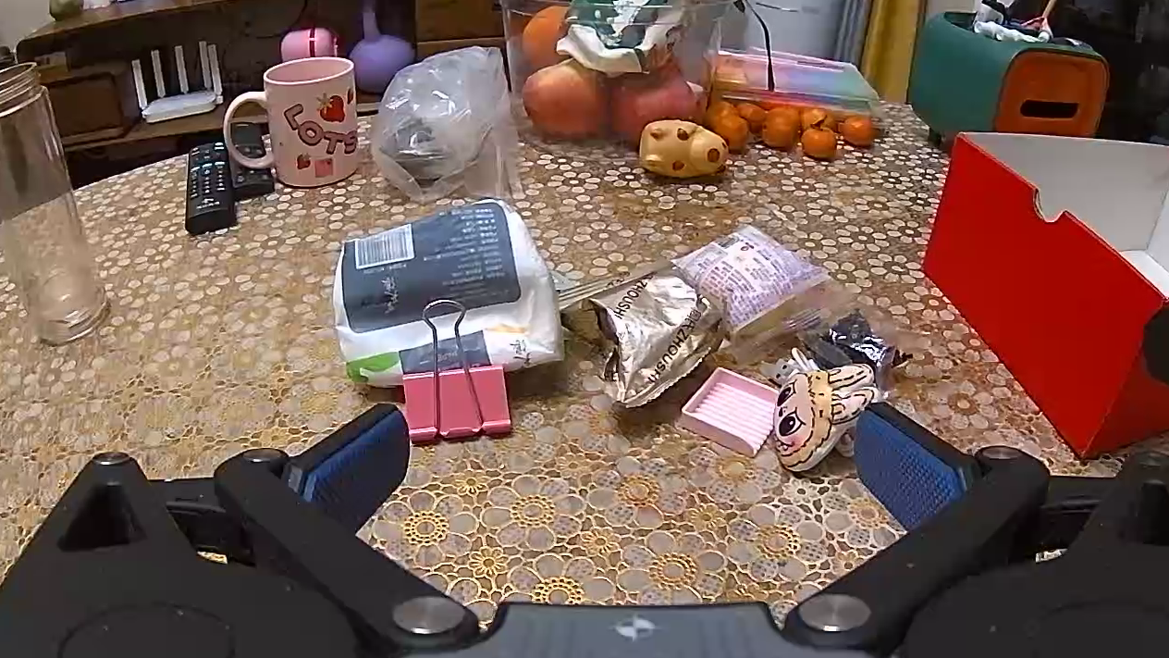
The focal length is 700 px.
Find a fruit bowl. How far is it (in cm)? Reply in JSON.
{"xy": [617, 44], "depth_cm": 58.6}
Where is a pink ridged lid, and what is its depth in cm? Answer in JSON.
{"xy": [727, 411], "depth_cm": 34.5}
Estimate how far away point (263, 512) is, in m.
0.074
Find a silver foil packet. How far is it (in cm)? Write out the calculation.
Location: (659, 336)
Opposite edges: (605, 357), (722, 307)
Apparent span = √((722 - 605)² + (357 - 307)²) = 127 px
Real span ≈ 6.8 cm
Distance from the camera = focal length · real span / apparent span = 700 · 6.8 / 127 = 37.5 cm
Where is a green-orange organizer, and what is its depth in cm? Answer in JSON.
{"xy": [1005, 82], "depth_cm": 57.2}
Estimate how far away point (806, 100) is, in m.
0.695
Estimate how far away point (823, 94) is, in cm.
68.4
